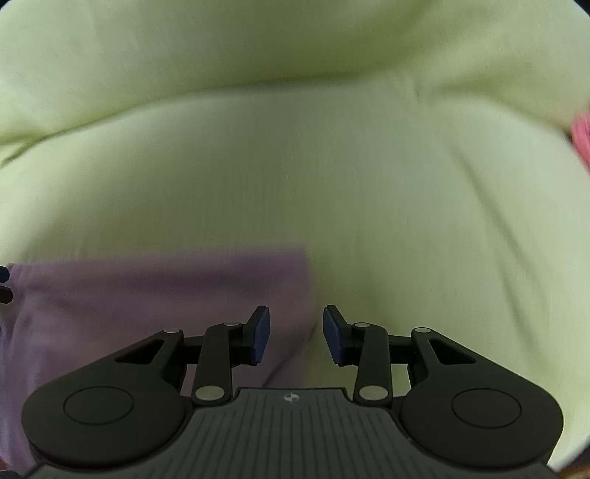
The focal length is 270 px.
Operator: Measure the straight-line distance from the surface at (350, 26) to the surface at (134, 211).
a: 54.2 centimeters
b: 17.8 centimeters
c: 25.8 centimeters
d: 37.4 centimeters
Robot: d: 37.4 centimeters
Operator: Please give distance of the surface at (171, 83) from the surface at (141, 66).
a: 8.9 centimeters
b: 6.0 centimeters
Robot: b: 6.0 centimeters
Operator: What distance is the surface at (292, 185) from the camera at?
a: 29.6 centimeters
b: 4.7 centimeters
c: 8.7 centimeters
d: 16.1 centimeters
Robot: a: 29.6 centimeters
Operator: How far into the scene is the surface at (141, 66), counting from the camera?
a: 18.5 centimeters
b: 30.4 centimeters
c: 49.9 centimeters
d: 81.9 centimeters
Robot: b: 30.4 centimeters
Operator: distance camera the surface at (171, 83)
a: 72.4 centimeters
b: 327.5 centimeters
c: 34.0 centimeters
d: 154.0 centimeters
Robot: c: 34.0 centimeters
